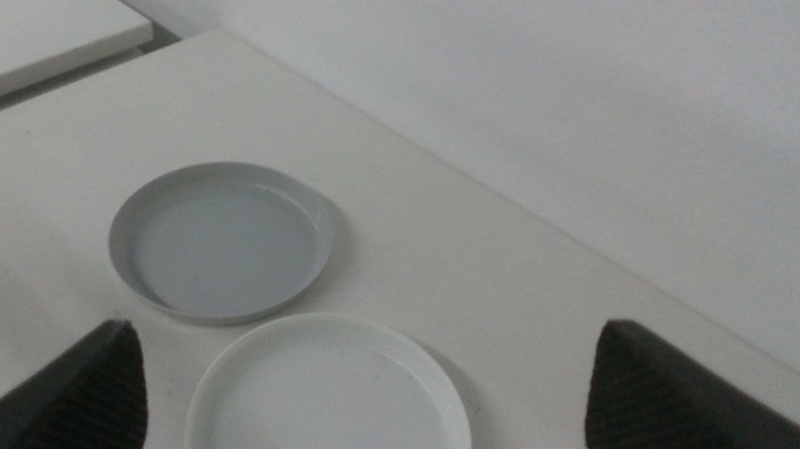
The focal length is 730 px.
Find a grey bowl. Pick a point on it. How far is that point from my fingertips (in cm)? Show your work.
Where the fingertips would meet: pixel (370, 376), depth: about 11.9 cm
Grey bowl: pixel (222, 241), depth: about 62.4 cm
Forward = object depth - fingertip depth = 62.4 - 11.9 = 50.5 cm
Right of the fingertips: about -9.9 cm
Down from the fingertips: about 2.0 cm
Distance = sqrt(forward^2 + right^2 + down^2) = sqrt(50.5^2 + (-9.9)^2 + 2.0^2) = 51.5 cm
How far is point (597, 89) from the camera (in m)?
0.58
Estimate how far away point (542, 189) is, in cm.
66.7
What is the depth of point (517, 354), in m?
0.57
